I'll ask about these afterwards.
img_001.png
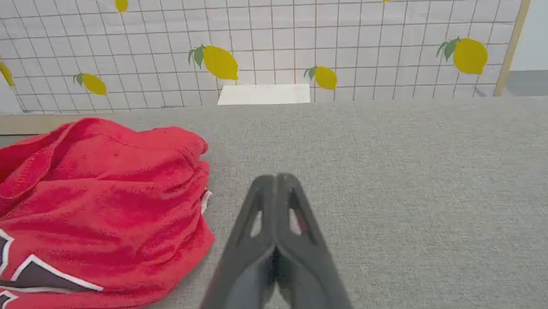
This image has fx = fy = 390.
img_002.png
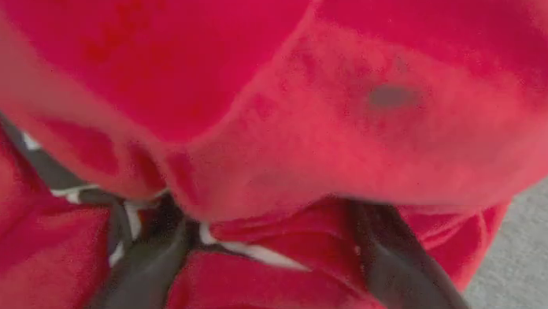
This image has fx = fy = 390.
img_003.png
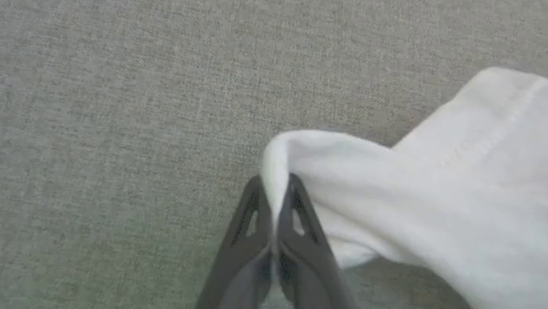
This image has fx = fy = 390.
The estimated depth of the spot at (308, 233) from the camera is 0.085 meters.
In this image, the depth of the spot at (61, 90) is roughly 0.126 meters.
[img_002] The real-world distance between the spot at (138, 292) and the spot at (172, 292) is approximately 0.010 meters.
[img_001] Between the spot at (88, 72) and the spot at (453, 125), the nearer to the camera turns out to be the spot at (453, 125).
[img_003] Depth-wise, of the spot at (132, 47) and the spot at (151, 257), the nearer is the spot at (151, 257).
